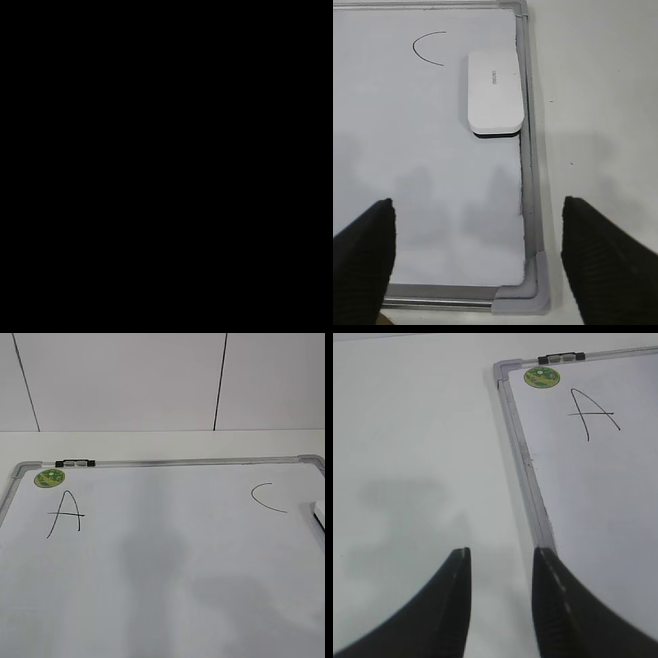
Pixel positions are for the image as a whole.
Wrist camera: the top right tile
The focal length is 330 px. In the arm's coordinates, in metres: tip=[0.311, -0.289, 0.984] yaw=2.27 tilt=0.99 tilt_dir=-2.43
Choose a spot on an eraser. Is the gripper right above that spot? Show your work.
Eraser: at (496, 93)
Where the gripper would land: (478, 297)
Offset right in the image: about 0.022 m
Offset up in the image: about 0.203 m
Image right, in the arm's axes = (cos(yaw), sin(yaw)) = (cos(2.27), sin(2.27)) = (-0.644, 0.765)
Image up, in the arm's axes = (-sin(yaw), cos(yaw)) = (-0.765, -0.644)
Move = offset right * image right + offset up * image up = 0.022 * (-0.644, 0.765) + 0.203 * (-0.765, -0.644) = (-0.169, -0.114) m
Target = tip + move = (0.311, -0.289) + (-0.169, -0.114) = (0.142, -0.403) m
Length of the move = sqrt((-0.169)^2 + (-0.114)^2) = 0.204 m
Lined up (within 0.02 m)? 0.204 >= 0.02, so no
